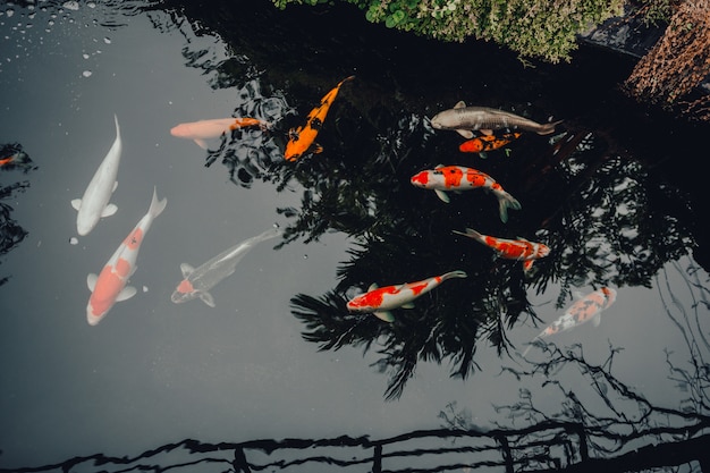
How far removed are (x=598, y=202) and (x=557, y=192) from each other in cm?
47

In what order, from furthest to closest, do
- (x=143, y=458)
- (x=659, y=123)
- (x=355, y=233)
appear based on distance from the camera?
(x=659, y=123) → (x=355, y=233) → (x=143, y=458)

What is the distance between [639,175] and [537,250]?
1.76 metres

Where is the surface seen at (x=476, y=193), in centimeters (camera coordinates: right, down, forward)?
(113, -40, 444)

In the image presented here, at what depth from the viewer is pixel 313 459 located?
362 centimetres

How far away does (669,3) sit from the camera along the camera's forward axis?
4.63 metres

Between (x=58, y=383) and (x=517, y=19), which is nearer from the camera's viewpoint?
(x=58, y=383)

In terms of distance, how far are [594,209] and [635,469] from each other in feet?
7.76

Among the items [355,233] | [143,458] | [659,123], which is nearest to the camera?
[143,458]

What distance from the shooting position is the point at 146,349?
3723 millimetres

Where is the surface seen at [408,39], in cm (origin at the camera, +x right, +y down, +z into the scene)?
(57, -209, 507)

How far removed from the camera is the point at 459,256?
4309 millimetres

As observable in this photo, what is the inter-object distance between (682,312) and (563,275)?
3.92 ft

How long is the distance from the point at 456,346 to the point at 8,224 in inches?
151

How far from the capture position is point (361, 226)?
4301mm

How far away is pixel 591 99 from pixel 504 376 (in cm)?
314

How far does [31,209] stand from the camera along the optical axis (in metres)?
3.96

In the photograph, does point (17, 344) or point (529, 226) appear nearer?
point (17, 344)

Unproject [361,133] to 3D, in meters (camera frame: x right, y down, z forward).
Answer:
(0.06, -0.99, 4.60)

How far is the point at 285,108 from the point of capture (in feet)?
15.2

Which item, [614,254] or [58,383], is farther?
[614,254]

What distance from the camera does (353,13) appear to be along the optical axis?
5.11m

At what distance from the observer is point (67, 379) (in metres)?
3.60
